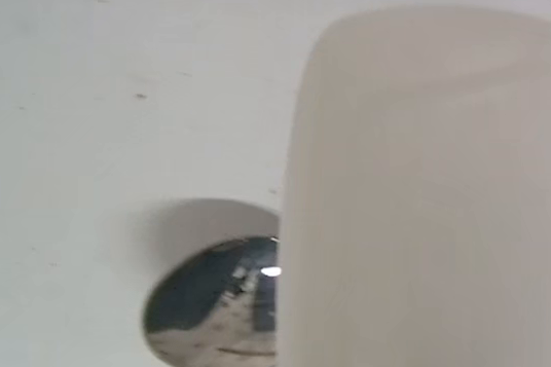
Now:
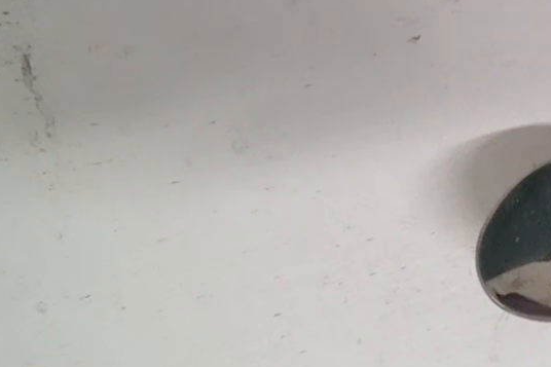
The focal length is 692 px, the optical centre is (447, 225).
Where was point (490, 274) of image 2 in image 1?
[150, 327]
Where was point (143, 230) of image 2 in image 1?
out of view
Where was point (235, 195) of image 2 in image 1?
out of view
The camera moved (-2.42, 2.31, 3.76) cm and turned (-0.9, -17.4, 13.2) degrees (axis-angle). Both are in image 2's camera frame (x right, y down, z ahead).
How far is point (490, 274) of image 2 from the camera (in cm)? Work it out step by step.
Same point in image 1: (150, 327)
Lens distortion: small, but non-square pixels can throw off triangulation
Depth by eye ≈ 16.9 cm
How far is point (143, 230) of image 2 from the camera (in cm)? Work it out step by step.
Same point in image 1: out of view, so can't triangulate
Depth by eye ≈ 19.7 cm
